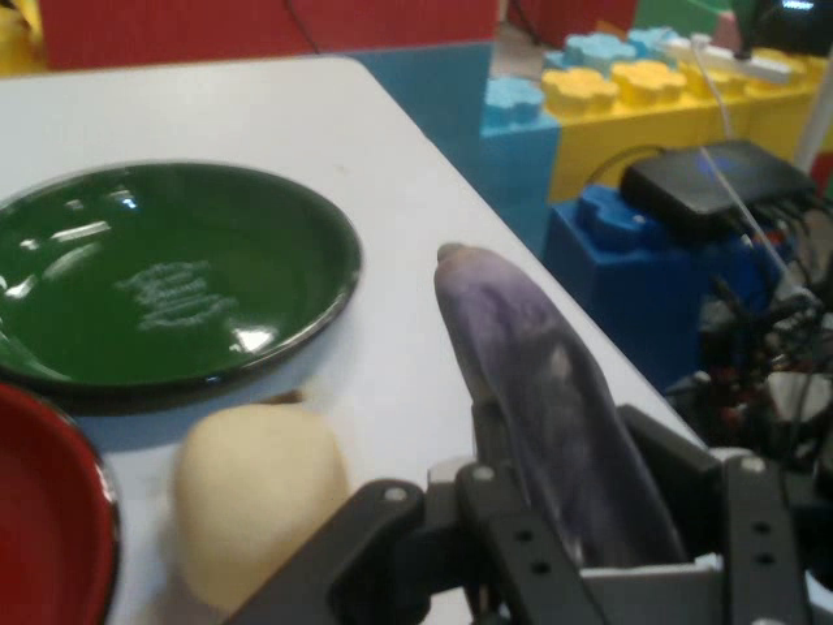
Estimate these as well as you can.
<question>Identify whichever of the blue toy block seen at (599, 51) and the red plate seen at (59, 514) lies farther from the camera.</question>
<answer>The blue toy block is the farther one.</answer>
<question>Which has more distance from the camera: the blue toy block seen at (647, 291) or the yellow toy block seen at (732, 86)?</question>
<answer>My answer is the yellow toy block.</answer>
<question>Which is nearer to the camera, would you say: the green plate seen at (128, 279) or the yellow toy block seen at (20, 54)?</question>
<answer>The green plate, I think.</answer>
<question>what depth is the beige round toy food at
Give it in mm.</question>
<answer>279 mm.</answer>
